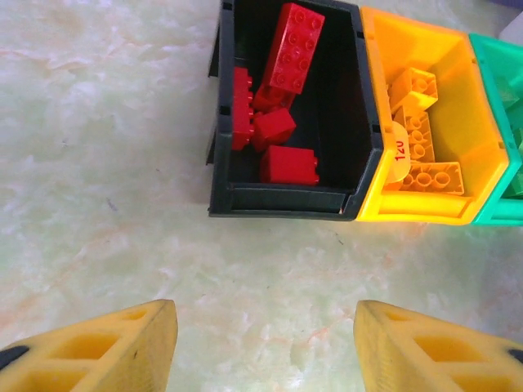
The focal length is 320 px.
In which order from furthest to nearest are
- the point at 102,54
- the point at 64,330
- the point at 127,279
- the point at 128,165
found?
the point at 102,54, the point at 128,165, the point at 127,279, the point at 64,330

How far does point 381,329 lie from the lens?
0.077 metres

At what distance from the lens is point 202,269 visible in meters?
0.248

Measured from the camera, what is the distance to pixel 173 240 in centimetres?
24.8

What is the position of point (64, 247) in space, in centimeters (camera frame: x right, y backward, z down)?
(-14.0, -22.6, 3.6)

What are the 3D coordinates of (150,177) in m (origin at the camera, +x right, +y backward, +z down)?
(-0.089, -0.259, -0.015)

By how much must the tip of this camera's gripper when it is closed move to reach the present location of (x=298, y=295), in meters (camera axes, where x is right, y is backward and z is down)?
(0.029, -0.167, 0.052)

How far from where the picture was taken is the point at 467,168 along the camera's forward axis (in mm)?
290

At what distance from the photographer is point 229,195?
0.225 m

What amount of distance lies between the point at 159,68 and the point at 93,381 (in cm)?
29.0

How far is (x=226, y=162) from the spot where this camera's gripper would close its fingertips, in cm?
12.8

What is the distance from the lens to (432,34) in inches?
11.65

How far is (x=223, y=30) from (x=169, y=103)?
87mm

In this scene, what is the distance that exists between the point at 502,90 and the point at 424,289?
0.219m

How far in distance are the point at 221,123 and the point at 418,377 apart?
171mm

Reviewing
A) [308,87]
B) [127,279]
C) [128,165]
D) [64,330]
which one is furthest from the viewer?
[308,87]

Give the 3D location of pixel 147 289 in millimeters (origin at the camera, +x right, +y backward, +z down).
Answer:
(-83, -232, 68)

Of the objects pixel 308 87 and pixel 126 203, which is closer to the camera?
pixel 126 203

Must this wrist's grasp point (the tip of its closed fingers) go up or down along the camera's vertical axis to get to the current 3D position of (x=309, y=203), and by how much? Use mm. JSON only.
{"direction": "up", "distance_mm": 24}

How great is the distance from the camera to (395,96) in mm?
331

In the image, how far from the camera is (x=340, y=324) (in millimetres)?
264

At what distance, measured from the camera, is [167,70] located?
29.4 centimetres

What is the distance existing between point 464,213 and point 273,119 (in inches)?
7.48

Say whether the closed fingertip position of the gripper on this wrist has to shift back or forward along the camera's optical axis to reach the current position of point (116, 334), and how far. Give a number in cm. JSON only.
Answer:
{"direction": "back", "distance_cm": 2.5}

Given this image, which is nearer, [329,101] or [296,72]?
[296,72]

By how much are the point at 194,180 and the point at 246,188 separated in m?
0.061

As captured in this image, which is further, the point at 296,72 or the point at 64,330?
the point at 296,72
